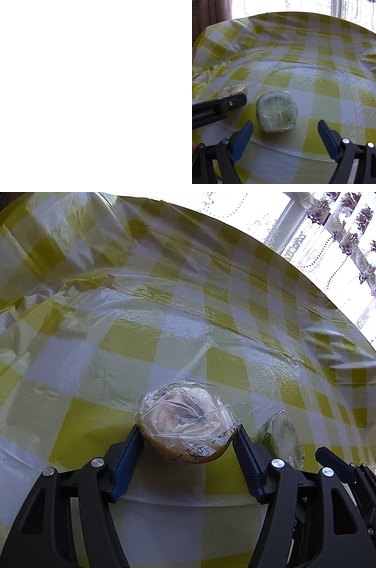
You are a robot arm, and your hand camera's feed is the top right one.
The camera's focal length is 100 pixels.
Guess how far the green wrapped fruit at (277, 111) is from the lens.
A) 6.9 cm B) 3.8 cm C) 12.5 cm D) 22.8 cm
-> C) 12.5 cm
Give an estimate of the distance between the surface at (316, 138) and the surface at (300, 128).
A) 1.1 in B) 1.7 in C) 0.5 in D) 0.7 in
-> A) 1.1 in
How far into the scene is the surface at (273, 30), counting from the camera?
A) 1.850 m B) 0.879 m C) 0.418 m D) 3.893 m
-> C) 0.418 m
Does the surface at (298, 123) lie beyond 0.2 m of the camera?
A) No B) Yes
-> A) No
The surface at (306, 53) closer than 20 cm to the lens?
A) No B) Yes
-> A) No
